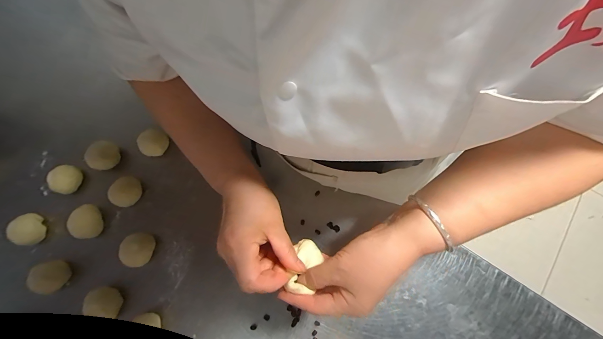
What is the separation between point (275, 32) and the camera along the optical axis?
0.16 metres

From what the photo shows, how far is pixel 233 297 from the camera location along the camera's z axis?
0.47 metres

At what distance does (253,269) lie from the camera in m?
0.26

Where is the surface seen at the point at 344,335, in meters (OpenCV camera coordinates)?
(0.071, 0.275, 0.449)

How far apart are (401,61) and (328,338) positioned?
44.4 centimetres

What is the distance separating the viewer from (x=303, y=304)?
280 millimetres

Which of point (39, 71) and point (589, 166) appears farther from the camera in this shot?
point (39, 71)

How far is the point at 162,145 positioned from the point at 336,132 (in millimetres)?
418

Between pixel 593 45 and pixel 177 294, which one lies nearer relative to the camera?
pixel 593 45

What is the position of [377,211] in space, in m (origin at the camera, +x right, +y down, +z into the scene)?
(0.155, 0.086, 0.554)

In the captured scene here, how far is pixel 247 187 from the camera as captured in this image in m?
0.29

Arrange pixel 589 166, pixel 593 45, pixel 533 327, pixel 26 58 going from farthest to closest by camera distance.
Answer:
pixel 26 58, pixel 533 327, pixel 589 166, pixel 593 45

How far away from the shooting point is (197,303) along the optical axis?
0.46m

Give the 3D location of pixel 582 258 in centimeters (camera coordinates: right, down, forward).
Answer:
(142.3, 45.3, 137.3)

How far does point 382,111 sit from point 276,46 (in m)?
0.08

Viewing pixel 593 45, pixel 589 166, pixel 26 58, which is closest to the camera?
pixel 593 45

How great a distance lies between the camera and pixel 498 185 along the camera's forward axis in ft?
0.81

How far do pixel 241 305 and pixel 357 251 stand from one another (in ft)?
0.98

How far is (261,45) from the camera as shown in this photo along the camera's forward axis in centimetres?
17.3

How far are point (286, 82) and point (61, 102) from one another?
102.7 cm

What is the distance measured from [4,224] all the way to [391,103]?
0.66 meters

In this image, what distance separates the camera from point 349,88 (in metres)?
0.18

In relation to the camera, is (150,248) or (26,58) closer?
(150,248)
